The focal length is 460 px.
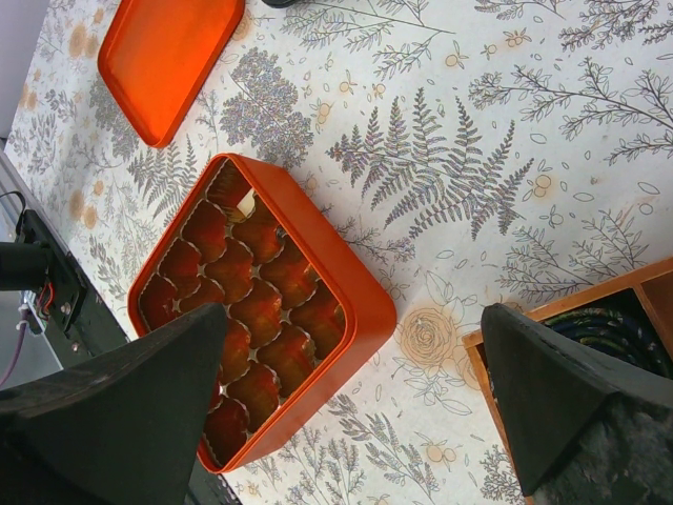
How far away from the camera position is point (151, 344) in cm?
10.6

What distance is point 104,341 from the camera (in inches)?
21.35

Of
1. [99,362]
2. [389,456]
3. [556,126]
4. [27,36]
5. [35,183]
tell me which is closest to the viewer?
[99,362]

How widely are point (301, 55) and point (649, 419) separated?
1.263ft

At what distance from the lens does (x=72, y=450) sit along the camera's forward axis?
7.2 centimetres

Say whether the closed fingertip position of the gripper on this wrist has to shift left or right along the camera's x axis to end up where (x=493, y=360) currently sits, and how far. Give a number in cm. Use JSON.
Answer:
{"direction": "right", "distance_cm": 4.2}

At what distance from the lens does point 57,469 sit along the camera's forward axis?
0.07 metres

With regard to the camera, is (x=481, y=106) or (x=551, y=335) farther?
(x=481, y=106)

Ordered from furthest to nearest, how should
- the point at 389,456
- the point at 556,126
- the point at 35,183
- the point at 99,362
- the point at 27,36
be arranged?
the point at 27,36
the point at 35,183
the point at 389,456
the point at 556,126
the point at 99,362

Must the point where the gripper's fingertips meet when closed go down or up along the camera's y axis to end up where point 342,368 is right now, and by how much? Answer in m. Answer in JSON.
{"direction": "down", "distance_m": 0.060}

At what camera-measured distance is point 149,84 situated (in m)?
0.51

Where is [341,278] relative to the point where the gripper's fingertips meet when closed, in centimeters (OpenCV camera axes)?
(-0.2, -0.3, 15.2)

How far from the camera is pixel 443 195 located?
0.31 m

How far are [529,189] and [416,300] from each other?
104 mm

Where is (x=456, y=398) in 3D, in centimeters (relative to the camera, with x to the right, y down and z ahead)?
(8.0, 9.6, 29.6)

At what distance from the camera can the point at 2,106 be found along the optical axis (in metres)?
0.76

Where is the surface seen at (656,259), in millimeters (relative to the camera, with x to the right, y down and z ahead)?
(172, 4, 235)

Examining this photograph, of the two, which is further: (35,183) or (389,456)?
(35,183)

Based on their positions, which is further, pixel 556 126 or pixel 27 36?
pixel 27 36

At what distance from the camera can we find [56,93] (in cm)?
65.0

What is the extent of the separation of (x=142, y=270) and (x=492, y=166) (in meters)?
0.30

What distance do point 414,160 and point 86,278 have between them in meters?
0.46

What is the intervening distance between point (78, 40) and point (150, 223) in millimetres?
311

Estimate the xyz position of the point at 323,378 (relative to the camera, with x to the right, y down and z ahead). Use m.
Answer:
(-0.008, 0.084, 0.304)

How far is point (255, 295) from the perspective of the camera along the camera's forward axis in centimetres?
35.2

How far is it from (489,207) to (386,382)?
14.3 cm

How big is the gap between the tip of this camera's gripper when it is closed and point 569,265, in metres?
0.17
